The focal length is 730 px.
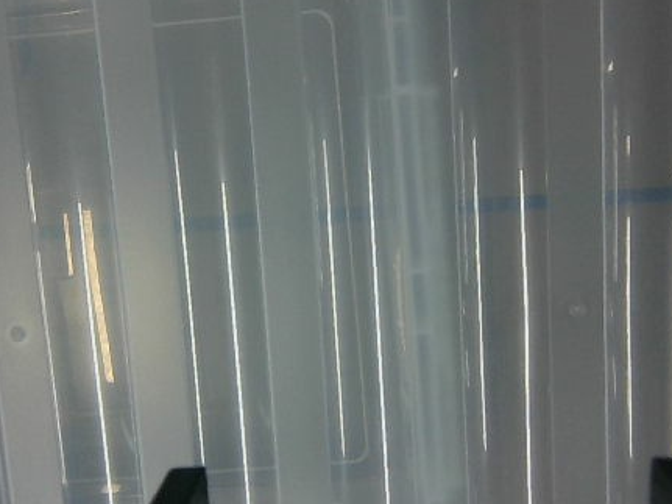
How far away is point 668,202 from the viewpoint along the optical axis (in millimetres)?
474

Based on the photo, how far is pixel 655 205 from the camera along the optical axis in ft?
1.558

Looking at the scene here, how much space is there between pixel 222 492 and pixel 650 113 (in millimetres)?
390

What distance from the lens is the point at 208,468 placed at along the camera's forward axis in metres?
0.519

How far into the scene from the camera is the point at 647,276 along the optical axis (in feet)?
1.588

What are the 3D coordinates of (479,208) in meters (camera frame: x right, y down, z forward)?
(0.096, -0.029, 0.482)

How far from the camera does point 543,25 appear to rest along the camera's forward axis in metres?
0.458

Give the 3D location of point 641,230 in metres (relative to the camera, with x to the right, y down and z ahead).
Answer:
(0.205, -0.015, 0.479)

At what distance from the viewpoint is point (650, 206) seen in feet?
1.559

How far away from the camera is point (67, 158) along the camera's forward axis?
0.487 metres

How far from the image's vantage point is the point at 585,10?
1.493 feet

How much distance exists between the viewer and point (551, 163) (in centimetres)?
47.4

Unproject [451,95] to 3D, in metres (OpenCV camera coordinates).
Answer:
(0.076, -0.103, 0.470)
